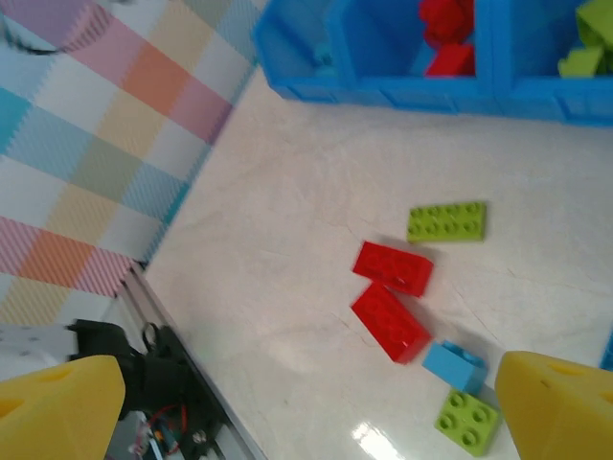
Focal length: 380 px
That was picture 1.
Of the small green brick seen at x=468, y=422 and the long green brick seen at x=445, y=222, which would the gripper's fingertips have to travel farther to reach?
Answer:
the long green brick
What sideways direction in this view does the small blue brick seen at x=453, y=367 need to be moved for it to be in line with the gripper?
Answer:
left
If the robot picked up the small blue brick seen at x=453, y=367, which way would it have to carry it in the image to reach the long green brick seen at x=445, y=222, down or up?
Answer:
up
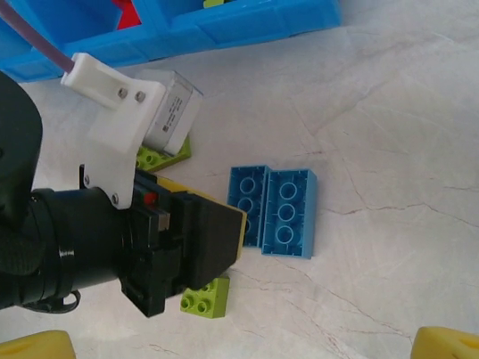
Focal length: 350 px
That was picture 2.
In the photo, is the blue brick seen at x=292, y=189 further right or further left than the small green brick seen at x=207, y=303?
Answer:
right
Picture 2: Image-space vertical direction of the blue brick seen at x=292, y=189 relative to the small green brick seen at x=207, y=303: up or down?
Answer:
up
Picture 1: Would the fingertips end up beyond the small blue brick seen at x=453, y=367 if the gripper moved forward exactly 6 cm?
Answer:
nope
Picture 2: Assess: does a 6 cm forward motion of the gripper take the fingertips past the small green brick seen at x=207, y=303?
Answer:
nope
